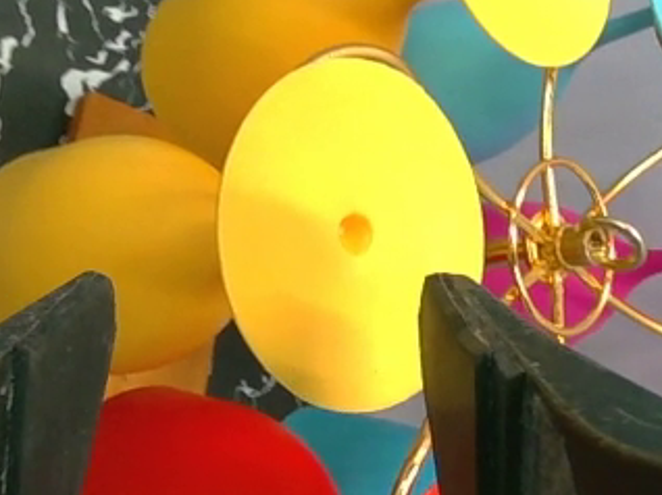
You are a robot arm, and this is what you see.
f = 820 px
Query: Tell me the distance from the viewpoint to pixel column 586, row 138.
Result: In this image, the depth of pixel column 586, row 138 is roughly 55.5 cm.
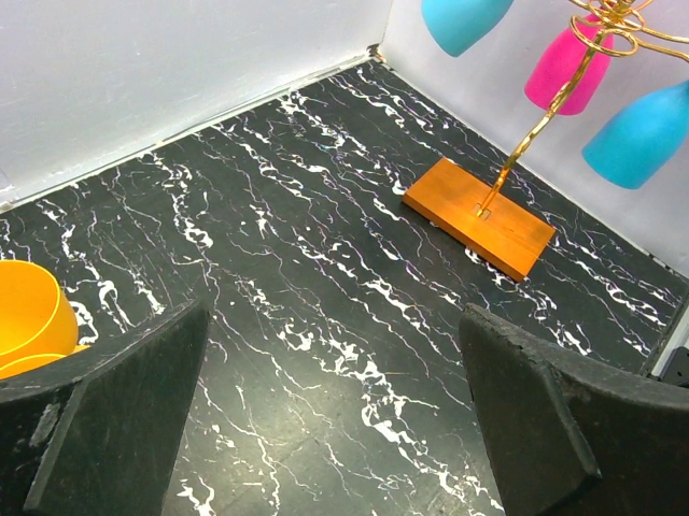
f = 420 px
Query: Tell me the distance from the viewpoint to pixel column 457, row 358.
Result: In this image, the depth of pixel column 457, row 358 is roughly 52.1 cm.
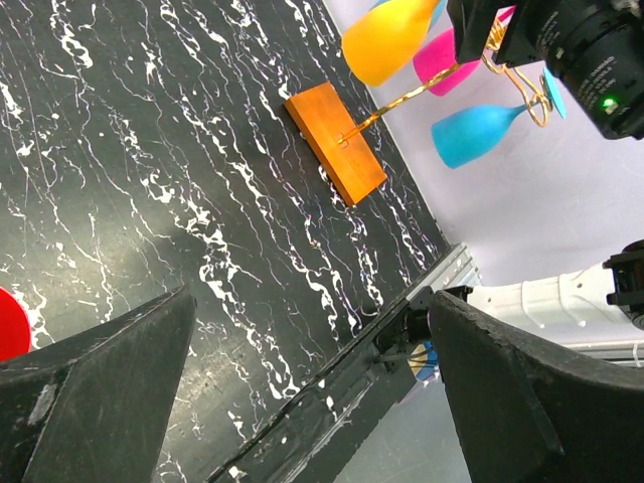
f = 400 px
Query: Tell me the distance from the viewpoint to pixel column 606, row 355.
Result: In this image, the depth of pixel column 606, row 355 is roughly 71.1 cm.
